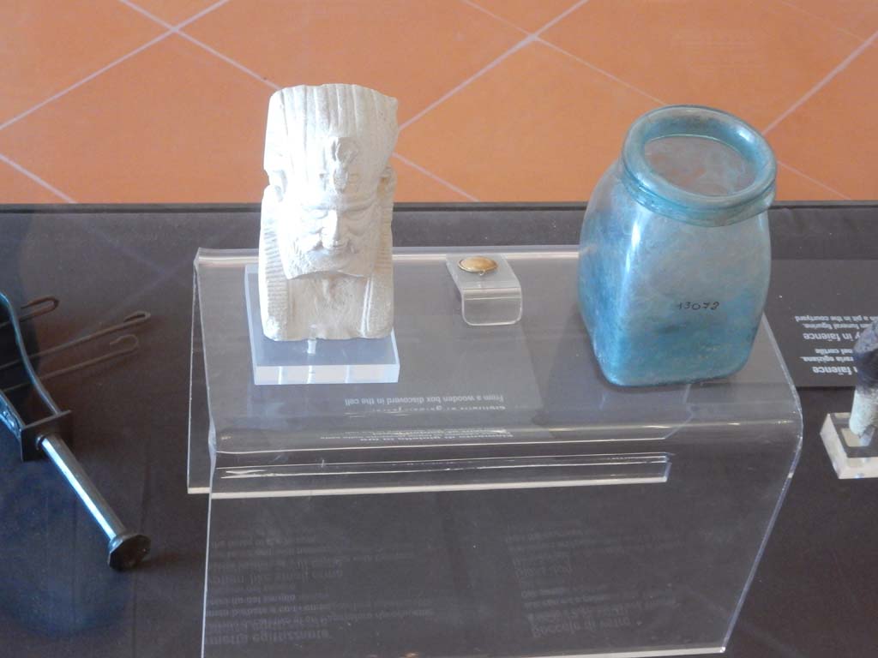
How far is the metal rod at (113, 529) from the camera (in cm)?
88.4
